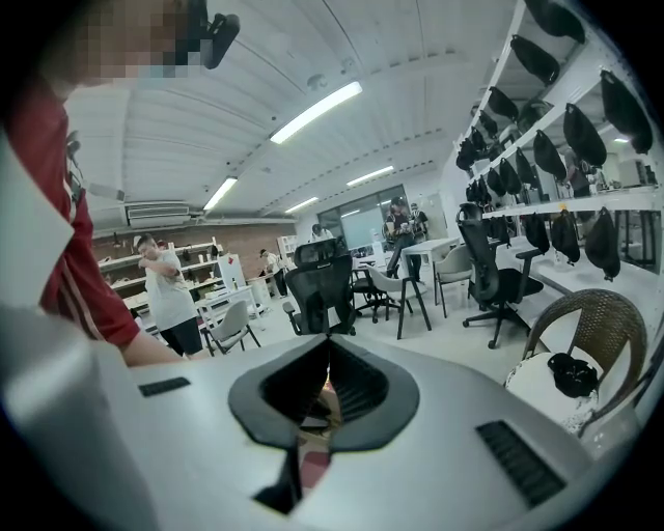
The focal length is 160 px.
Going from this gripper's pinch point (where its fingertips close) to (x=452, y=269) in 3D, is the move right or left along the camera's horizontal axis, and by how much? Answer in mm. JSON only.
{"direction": "right", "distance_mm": 1227}

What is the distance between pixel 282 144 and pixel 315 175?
1.52 metres

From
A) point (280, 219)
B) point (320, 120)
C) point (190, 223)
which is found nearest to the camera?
point (320, 120)

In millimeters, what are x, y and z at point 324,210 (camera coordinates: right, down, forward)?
(-237, -1550, 4698)

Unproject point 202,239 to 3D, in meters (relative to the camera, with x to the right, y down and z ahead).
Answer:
(-3.365, -0.550, 3.390)

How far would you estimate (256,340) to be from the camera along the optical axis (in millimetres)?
1541

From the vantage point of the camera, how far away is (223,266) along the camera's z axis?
10.990ft

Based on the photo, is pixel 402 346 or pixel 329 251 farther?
pixel 402 346

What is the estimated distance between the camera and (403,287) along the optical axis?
133.4 centimetres

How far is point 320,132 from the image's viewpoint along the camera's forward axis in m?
2.10

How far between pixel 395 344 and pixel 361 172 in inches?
152.52

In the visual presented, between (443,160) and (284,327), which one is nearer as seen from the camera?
(284,327)

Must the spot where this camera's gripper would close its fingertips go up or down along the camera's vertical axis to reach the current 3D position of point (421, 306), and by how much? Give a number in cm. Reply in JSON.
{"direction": "down", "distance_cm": 39.8}

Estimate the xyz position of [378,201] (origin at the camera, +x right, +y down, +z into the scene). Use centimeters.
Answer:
(131.7, -166.7, 421.2)

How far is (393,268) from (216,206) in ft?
14.24

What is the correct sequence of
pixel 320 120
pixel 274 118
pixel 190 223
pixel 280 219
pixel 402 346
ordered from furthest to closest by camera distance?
1. pixel 280 219
2. pixel 190 223
3. pixel 320 120
4. pixel 274 118
5. pixel 402 346

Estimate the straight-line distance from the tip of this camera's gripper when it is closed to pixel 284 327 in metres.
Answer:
2.63

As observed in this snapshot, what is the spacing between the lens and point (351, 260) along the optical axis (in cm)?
121.3

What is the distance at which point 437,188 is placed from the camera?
3.67m

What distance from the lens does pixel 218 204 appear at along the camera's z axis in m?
3.37

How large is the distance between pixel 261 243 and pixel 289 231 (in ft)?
3.83

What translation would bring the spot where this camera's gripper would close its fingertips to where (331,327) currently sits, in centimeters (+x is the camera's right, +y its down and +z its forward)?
(0.4, 47.6, 106.9)

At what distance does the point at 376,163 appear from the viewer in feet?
11.15

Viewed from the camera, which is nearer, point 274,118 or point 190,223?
point 274,118

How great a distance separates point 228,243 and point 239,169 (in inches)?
92.38

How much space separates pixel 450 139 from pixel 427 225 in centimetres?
224.0

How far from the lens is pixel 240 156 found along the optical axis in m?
2.07
